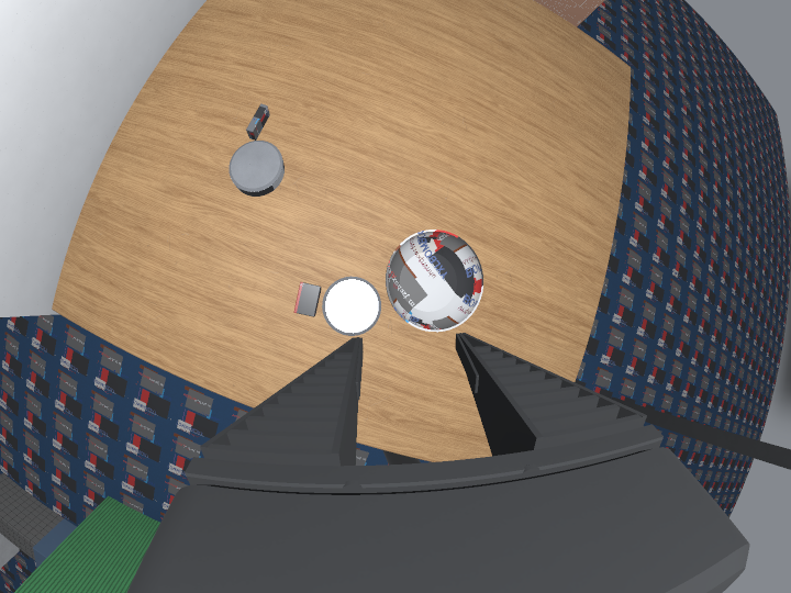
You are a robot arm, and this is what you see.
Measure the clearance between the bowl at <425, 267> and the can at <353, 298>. 2.0 cm
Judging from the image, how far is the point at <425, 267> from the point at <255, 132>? 34.9 cm
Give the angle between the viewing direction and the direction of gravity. 11 deg
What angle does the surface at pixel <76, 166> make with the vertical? 0 deg
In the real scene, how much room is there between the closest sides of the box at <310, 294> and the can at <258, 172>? 15.3 cm
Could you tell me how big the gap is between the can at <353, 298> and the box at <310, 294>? 0.6 cm
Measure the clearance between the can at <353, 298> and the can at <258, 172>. 17.6 cm
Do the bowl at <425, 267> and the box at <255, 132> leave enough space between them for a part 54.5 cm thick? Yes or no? no
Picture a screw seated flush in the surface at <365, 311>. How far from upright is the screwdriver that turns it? 0 deg
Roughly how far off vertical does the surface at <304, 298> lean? 90 deg
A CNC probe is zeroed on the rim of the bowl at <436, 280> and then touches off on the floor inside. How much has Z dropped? 4.1 cm
